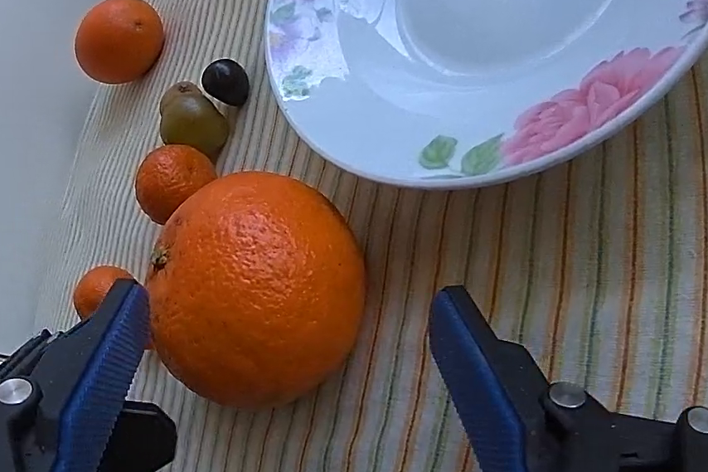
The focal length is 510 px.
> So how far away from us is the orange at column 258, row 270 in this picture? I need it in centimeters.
12.6 cm.
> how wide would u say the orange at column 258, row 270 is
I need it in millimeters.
62 mm.
